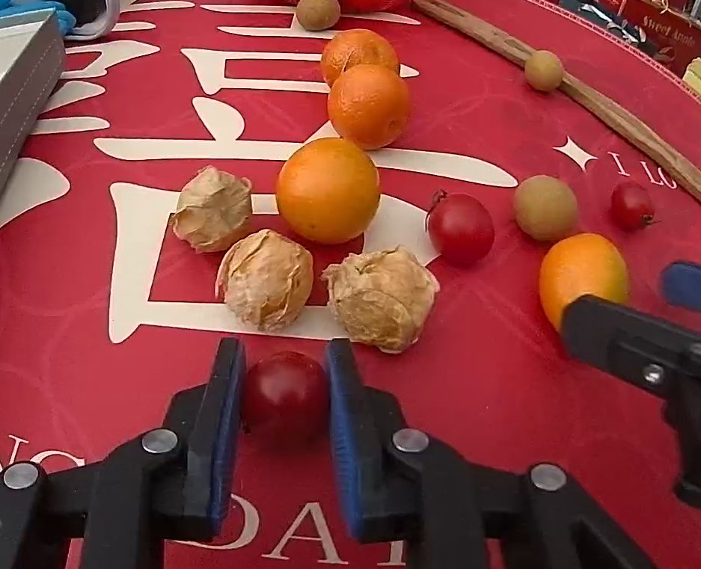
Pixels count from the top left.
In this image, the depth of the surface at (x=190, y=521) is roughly 6.5 cm.
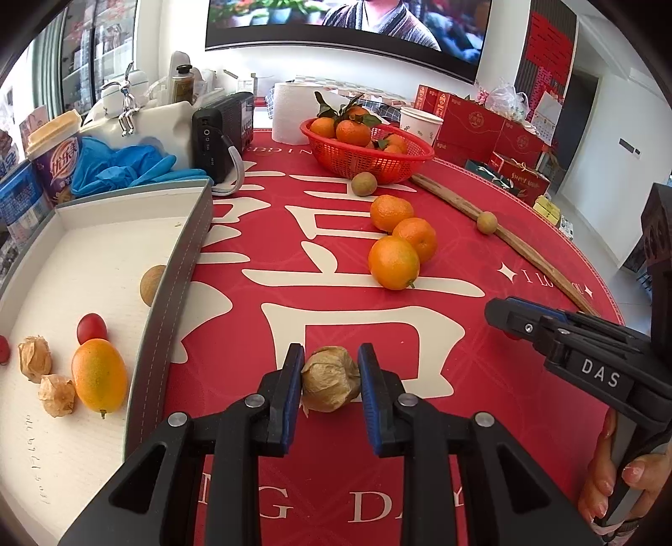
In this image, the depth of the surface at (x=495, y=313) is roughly 14.1 cm.
